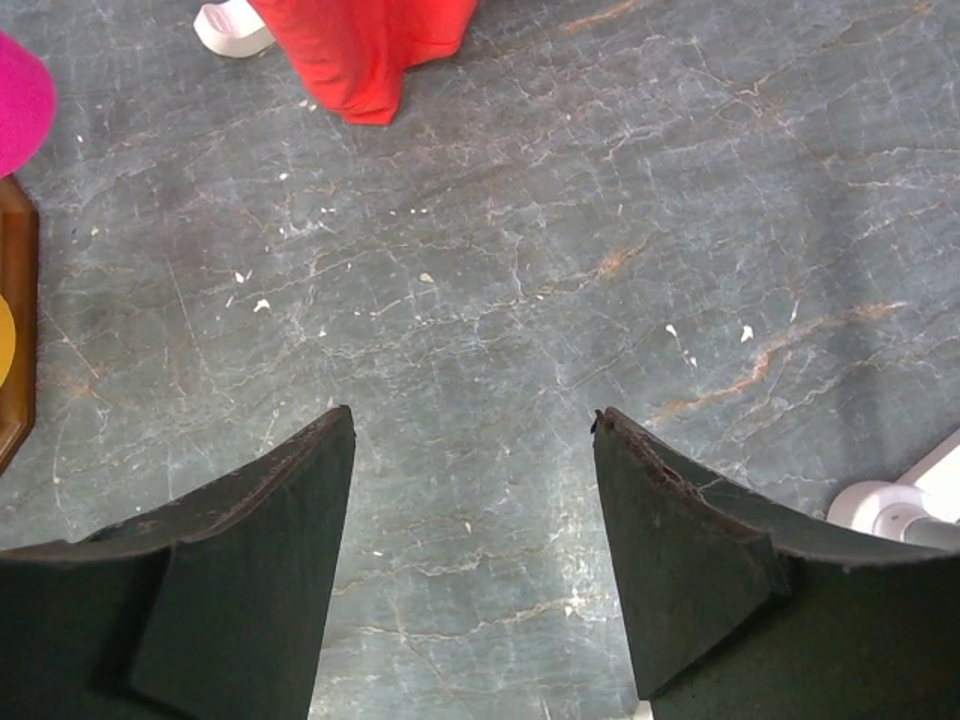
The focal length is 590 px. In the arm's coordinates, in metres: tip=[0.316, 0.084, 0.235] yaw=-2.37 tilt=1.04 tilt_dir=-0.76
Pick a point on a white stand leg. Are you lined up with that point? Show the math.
White stand leg: pixel (900, 510)
Going straight down, the gripper lands at: (499, 442)
Error right in the image: about 0.222 m
Error up in the image: about -0.040 m
Image right, in the arm's axes = (cos(yaw), sin(yaw)) = (cos(-2.37), sin(-2.37)) = (-0.717, -0.697)
Image up, in the arm's axes = (-sin(yaw), cos(yaw)) = (0.697, -0.717)
Move = error right * image right + error up * image up = 0.222 * (-0.717, -0.697) + (-0.040) * (0.697, -0.717) = (-0.187, -0.126) m
Goal = tip + move = (0.316, 0.084) + (-0.187, -0.126) = (0.129, -0.042) m
Length of the move = sqrt((-0.187)^2 + (-0.126)^2) = 0.225 m
Lined up (within 0.02 m)? 0.225 >= 0.02, so no
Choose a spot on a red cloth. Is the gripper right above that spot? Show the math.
Red cloth: pixel (360, 45)
Going straight down, the gripper lands at: (499, 442)
Error right in the image: about -0.074 m
Error up in the image: about 0.222 m
Image right, in the arm's axes = (cos(yaw), sin(yaw)) = (cos(-2.37), sin(-2.37)) = (-0.717, -0.697)
Image up, in the arm's axes = (-sin(yaw), cos(yaw)) = (0.697, -0.717)
Move = error right * image right + error up * image up = -0.074 * (-0.717, -0.697) + 0.222 * (0.697, -0.717) = (0.208, -0.108) m
Goal = tip + move = (0.316, 0.084) + (0.208, -0.108) = (0.524, -0.024) m
Length of the move = sqrt(0.208^2 + (-0.108)^2) = 0.234 m
Lined up (within 0.02 m)? 0.234 >= 0.02, so no
